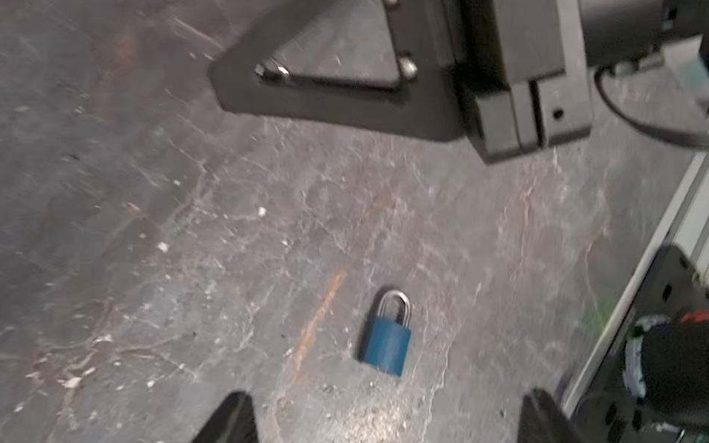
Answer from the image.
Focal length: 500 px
point <418, 415> camera range - 30.3 centimetres
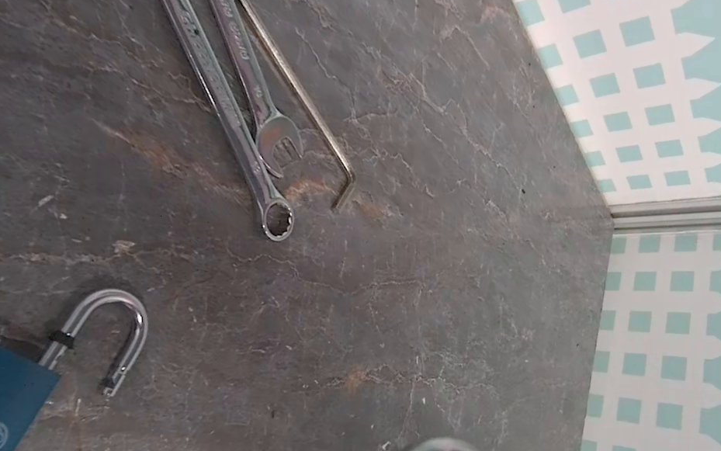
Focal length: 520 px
point <285, 12> camera range - 29.9 centimetres
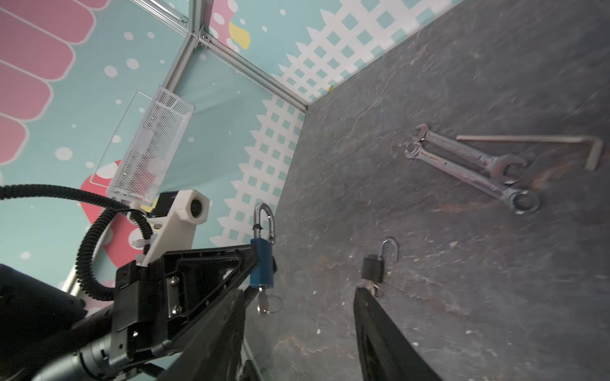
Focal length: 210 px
point <373, 303> camera range - 8.0 centimetres
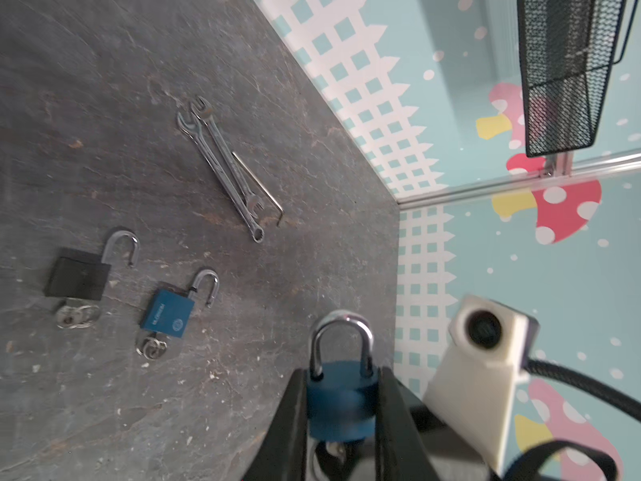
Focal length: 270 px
point <616, 350> camera range - 49.9 centimetres
